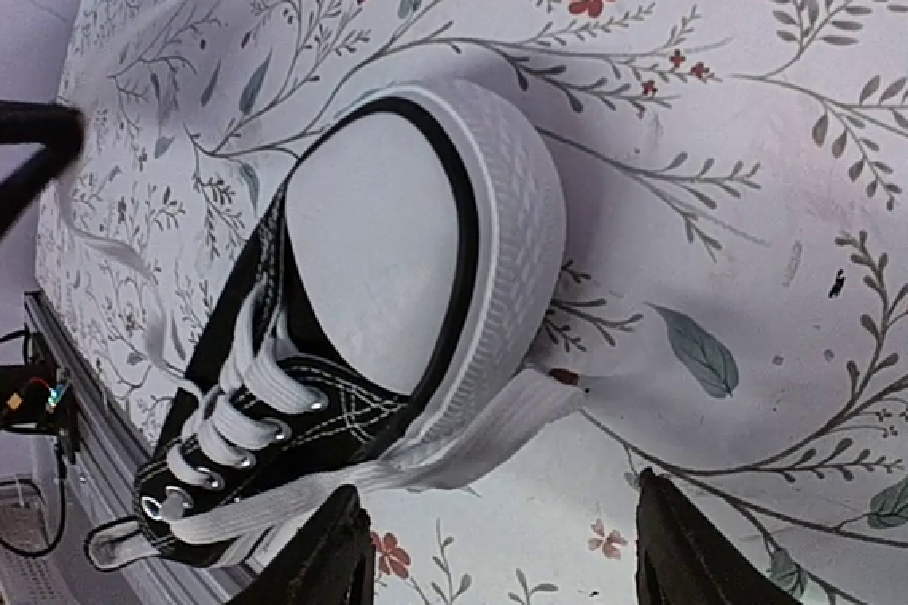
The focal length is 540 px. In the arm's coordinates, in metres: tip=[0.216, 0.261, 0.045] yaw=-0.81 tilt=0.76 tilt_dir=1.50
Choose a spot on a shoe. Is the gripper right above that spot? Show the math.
Shoe: pixel (371, 328)
Spot straight below the gripper: (589, 452)
Gap right in the picture ≈ -0.028 m
Gap up in the picture ≈ 0.034 m
Picture right, in the arm's axes = (cos(yaw), sin(yaw)) = (cos(-0.81), sin(-0.81)) = (0.689, -0.724)
Picture up, in the arm's axes = (-sin(yaw), cos(yaw)) = (0.724, 0.689)
Move = gap right × picture right + gap up × picture up = -0.028 × (0.689, -0.724) + 0.034 × (0.724, 0.689) = (0.005, 0.044) m
Goal = tip + move = (0.216, 0.261) + (0.005, 0.044) = (0.221, 0.305) m
Length of the move = √(0.005² + 0.044²) = 0.044 m
Lined up (within 0.02 m)? 0.044 ≥ 0.02, so no
